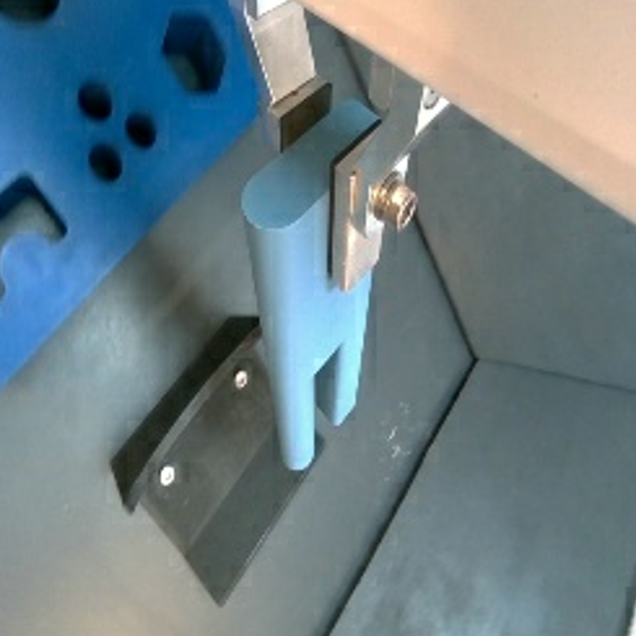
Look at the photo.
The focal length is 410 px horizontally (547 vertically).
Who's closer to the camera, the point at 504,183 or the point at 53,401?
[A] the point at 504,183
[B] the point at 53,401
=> B
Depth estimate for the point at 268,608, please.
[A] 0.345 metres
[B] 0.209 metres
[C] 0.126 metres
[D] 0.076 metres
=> A
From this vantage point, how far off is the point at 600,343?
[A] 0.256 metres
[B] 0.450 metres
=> B
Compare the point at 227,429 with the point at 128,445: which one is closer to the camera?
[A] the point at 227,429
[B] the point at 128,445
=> B
